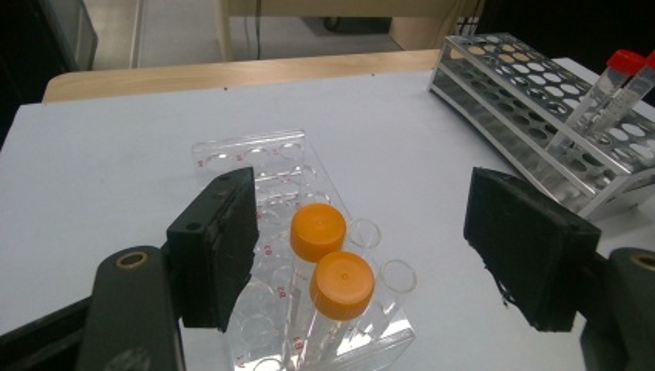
Prompt: Hey, which is nearer the camera, the orange cap at (342,285) or the red cap at (626,61)? Format: JSON
Response: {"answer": "orange cap"}

